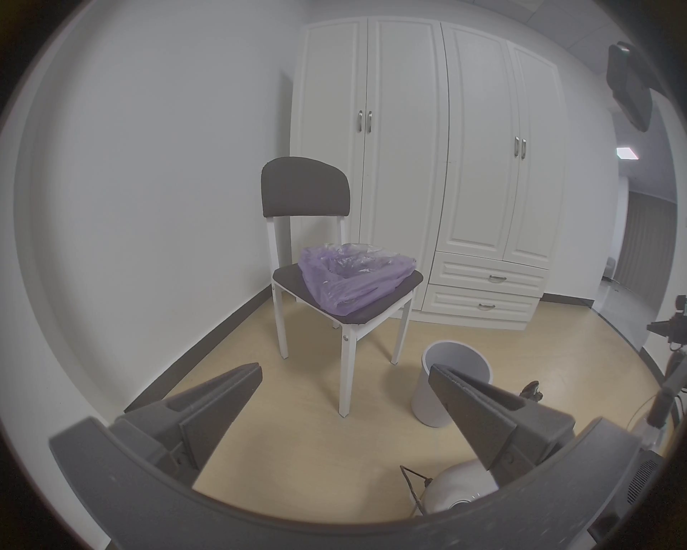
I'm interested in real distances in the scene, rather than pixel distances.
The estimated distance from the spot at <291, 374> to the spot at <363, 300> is 560 mm.
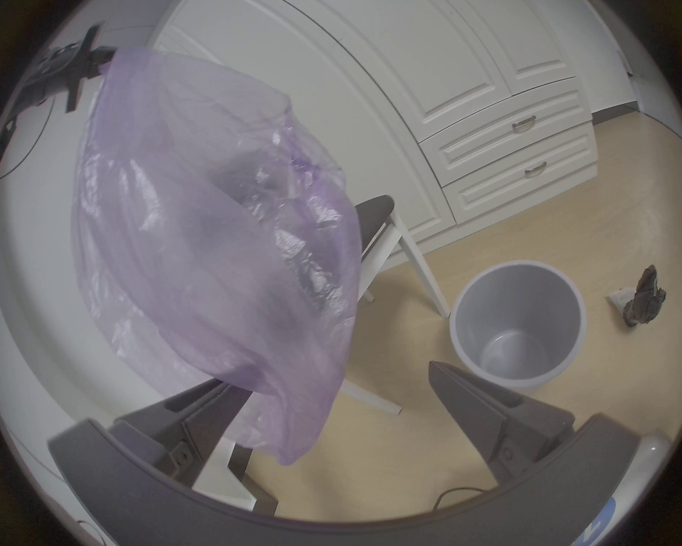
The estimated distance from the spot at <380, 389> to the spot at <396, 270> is 555 mm.
